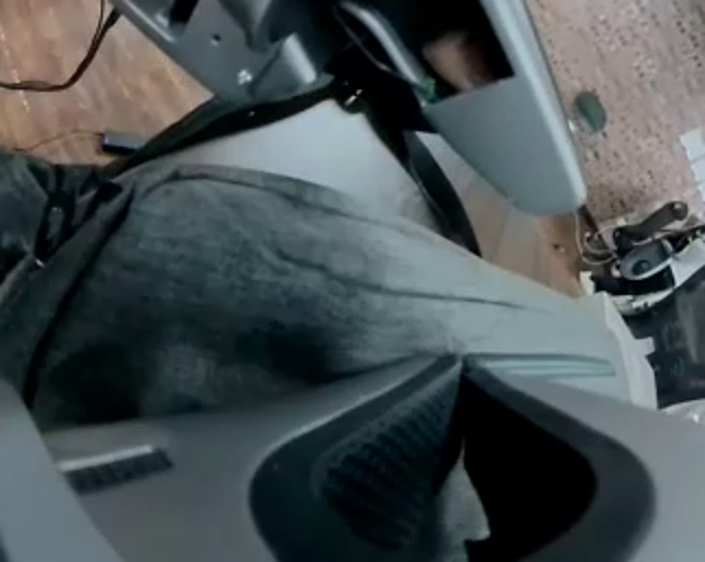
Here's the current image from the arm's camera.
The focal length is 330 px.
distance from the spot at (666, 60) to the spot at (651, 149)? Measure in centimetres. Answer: 92 centimetres.
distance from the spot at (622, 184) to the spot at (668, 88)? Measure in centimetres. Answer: 114 centimetres.
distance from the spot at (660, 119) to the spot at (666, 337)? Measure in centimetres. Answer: 262 centimetres.
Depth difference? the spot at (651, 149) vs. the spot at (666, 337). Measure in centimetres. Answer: 129 centimetres.
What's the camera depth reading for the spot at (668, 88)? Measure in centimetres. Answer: 167 centimetres.
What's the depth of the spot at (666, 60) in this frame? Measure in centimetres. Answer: 153 centimetres.
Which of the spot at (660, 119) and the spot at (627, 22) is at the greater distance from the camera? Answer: The spot at (660, 119).
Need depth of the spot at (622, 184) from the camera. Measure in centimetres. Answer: 256 centimetres.
